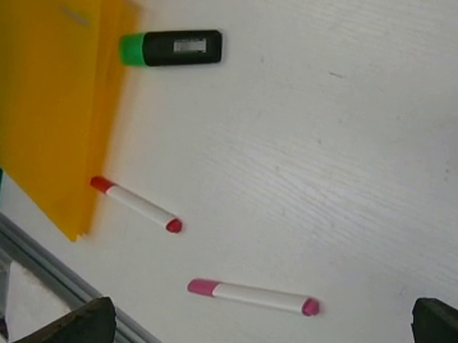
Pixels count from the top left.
Q: After the wrist spins the camera half a turn around its viewing axis, where would the green highlighter at (x=157, y=49) be relative to the pink pen at (x=289, y=302): right or left?
A: Right.
Q: If the green highlighter at (x=157, y=49) were moved halfway toward the pink pen at (x=289, y=302), would it then be right of the pink pen at (x=289, y=302) in the camera's view?
A: No.
